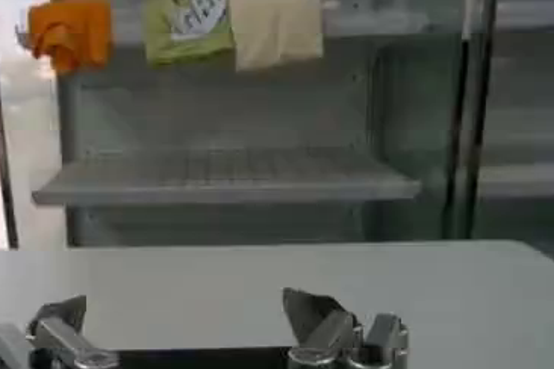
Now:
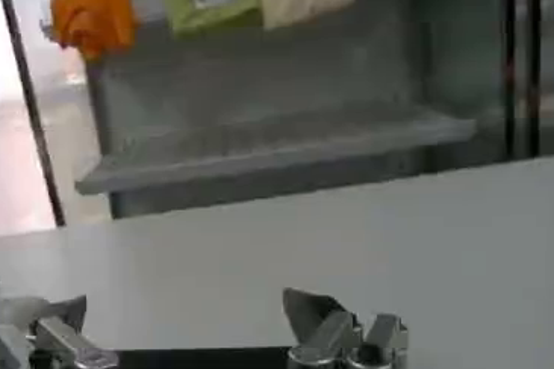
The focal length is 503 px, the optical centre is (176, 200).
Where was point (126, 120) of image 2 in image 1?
[91, 132]
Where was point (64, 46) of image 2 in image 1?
[37, 54]
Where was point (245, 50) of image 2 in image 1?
[217, 81]
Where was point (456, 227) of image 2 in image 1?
[379, 305]
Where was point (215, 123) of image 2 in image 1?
[179, 147]
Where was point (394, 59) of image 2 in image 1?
[355, 110]
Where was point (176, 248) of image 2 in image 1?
[118, 290]
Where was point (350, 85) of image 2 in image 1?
[312, 129]
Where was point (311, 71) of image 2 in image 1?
[276, 111]
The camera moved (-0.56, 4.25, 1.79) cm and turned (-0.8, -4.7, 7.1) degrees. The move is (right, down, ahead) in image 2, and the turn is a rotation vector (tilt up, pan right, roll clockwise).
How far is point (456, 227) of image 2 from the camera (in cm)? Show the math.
In image 1: (379, 305)
Lens distortion: small
Corrected for the turn = (379, 305) rotated by (0.8, 4.7, -7.1) degrees = (440, 272)
Parallax in y = 272 - 227 = 45 px
Pixels from centre = 272 - 200 = 72 px
Depth = (focal length · move down - pixels from centre · move ahead) / parallax = (503 · 4.25 - 72 · 1.79) / 45 = (2137.75 - 128.88) / 45 = 2008.87 / 45 = 44.6 cm
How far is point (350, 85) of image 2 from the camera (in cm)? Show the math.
In image 1: (312, 129)
Lens distortion: small
Corrected for the turn = (312, 129) rotated by (0.8, 4.7, -7.1) degrees = (347, 101)
Parallax in y = 101 - 85 = 16 px
Pixels from centre = 101 - 200 = -99 px
Depth = (focal length · move down - pixels from centre · move ahead) / parallax = (503 · 4.25 - (-99) · 1.79) / 16 = (2137.75 - (-177.21)) / 16 = 2314.96 / 16 = 144.7 cm
